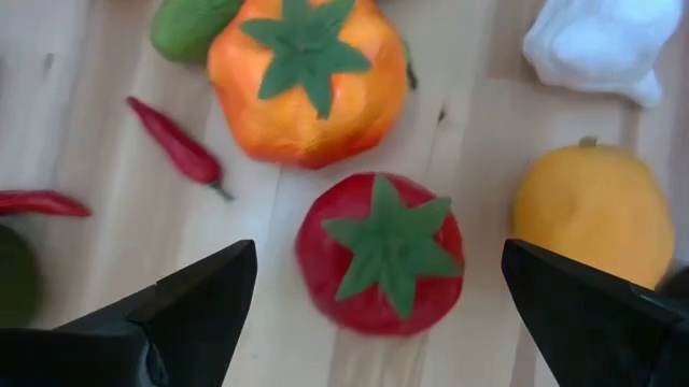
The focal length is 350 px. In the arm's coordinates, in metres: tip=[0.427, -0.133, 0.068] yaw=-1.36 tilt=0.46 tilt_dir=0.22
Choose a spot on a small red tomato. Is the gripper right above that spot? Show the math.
Small red tomato: pixel (379, 255)
Spot straight below the gripper: (378, 256)
Gap right in the image ≈ 0.001 m
Gap up in the image ≈ 0.001 m
Image right, in the arm's axes = (cos(yaw), sin(yaw)) = (cos(-1.36), sin(-1.36)) = (0.209, -0.978)
Image up, in the arm's axes = (-sin(yaw), cos(yaw)) = (0.978, 0.209)
Move = gap right × image right + gap up × image up = 0.001 × (0.209, -0.978) + 0.001 × (0.978, 0.209) = (0.001, -0.001) m
New position = tip + move = (0.427, -0.133) + (0.001, -0.001) = (0.428, -0.134) m
Distance to move = √(0.001² + (-0.001)²) = 0.001 m
Lined up (within 0.02 m)? 0.001 < 0.02, so yes
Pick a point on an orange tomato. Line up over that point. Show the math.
Orange tomato: pixel (307, 79)
Spot straight below the gripper: (378, 256)
Gap right in the image ≈ -0.023 m
Gap up in the image ≈ 0.062 m
Image right, in the arm's axes = (cos(yaw), sin(yaw)) = (cos(-1.36), sin(-1.36)) = (0.209, -0.978)
Image up, in the arm's axes = (-sin(yaw), cos(yaw)) = (0.978, 0.209)
Move = gap right × image right + gap up × image up = -0.023 × (0.209, -0.978) + 0.062 × (0.978, 0.209) = (0.056, 0.035) m
New position = tip + move = (0.427, -0.133) + (0.056, 0.035) = (0.483, -0.098) m
Distance to move = √(0.056² + 0.035²) = 0.066 m
Lined up already (within 0.02 m)? 0.066 ≥ 0.02, so no
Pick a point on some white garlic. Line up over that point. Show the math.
White garlic: pixel (601, 43)
Spot straight below the gripper: (378, 256)
Gap right in the image ≈ 0.089 m
Gap up in the image ≈ 0.081 m
Image right, in the arm's axes = (cos(yaw), sin(yaw)) = (cos(-1.36), sin(-1.36)) = (0.209, -0.978)
Image up, in the arm's axes = (-sin(yaw), cos(yaw)) = (0.978, 0.209)
Move = gap right × image right + gap up × image up = 0.089 × (0.209, -0.978) + 0.081 × (0.978, 0.209) = (0.098, -0.070) m
New position = tip + move = (0.427, -0.133) + (0.098, -0.070) = (0.525, -0.203) m
Distance to move = √(0.098² + (-0.070)²) = 0.120 m
Lined up already (within 0.02 m)? 0.120 ≥ 0.02, so no
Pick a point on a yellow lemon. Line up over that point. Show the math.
Yellow lemon: pixel (594, 213)
Spot straight below the gripper: (378, 256)
Gap right in the image ≈ 0.081 m
Gap up in the image ≈ 0.014 m
Image right, in the arm's axes = (cos(yaw), sin(yaw)) = (cos(-1.36), sin(-1.36)) = (0.209, -0.978)
Image up, in the arm's axes = (-sin(yaw), cos(yaw)) = (0.978, 0.209)
Move = gap right × image right + gap up × image up = 0.081 × (0.209, -0.978) + 0.014 × (0.978, 0.209) = (0.031, -0.076) m
New position = tip + move = (0.427, -0.133) + (0.031, -0.076) = (0.458, -0.209) m
Distance to move = √(0.031² + (-0.076)²) = 0.082 m
Lined up already (within 0.02 m)? 0.082 ≥ 0.02, so no
